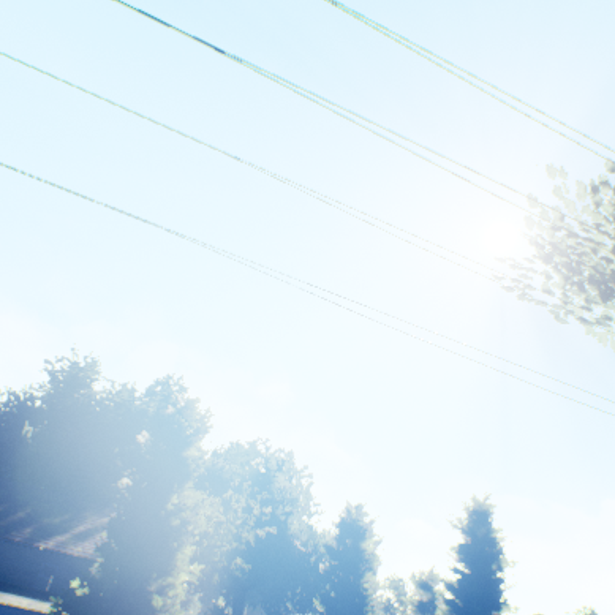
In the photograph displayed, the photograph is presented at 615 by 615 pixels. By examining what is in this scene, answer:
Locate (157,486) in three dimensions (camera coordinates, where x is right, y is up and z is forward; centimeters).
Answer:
(-833, -1001, 2686)

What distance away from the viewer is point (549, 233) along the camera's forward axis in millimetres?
10725

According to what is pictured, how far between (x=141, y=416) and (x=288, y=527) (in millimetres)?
30808

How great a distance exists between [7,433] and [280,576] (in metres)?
42.3

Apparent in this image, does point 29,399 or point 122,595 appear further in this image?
point 29,399

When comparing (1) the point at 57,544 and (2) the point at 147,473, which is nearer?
(2) the point at 147,473

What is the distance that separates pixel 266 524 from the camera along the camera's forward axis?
63.8 meters

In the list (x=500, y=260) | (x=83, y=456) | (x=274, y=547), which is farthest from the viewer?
(x=274, y=547)

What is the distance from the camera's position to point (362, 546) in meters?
39.5

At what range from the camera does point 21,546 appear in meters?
31.1

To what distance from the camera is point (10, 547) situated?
1212 inches

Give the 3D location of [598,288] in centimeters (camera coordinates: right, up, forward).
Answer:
(587, 30, 1046)

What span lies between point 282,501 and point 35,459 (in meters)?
33.6

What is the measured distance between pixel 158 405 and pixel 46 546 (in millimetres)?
20248

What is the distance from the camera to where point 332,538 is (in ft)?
131

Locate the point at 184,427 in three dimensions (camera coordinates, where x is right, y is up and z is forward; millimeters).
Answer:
(-7145, -7088, 28450)

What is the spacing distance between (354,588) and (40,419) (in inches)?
1392

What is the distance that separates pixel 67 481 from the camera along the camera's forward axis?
40.9 m

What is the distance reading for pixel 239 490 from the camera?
2648 inches

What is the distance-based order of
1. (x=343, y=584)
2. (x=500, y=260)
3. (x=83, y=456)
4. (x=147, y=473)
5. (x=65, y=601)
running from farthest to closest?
(x=83, y=456) > (x=343, y=584) > (x=147, y=473) > (x=65, y=601) > (x=500, y=260)

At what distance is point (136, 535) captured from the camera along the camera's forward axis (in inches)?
937

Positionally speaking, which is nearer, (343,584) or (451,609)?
(343,584)

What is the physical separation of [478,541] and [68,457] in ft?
154
